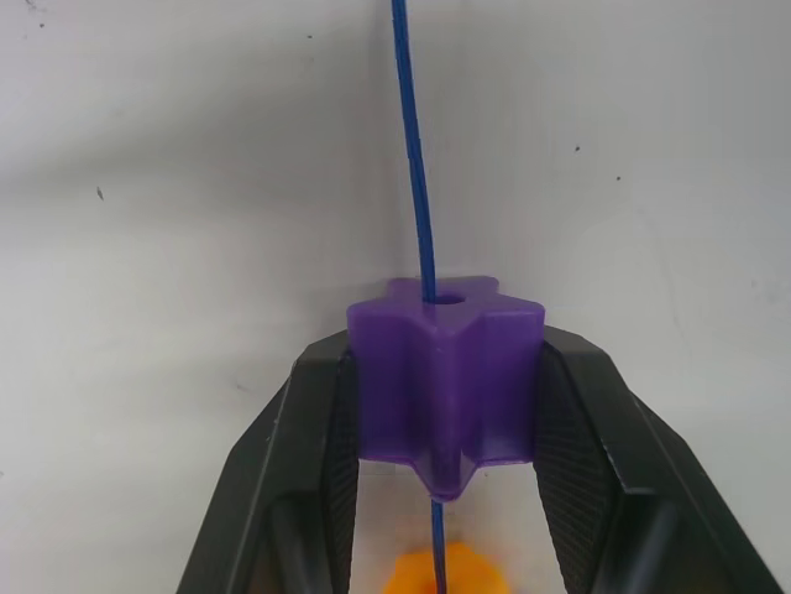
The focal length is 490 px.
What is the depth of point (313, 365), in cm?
7.5
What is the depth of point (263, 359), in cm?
10.7
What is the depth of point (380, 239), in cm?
9.7
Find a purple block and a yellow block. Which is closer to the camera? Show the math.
Purple block: at (446, 370), depth: about 7.4 cm
Yellow block: at (471, 572), depth: about 10.8 cm
Compare the depths: 7.4 < 10.8
Closer to the camera: purple block
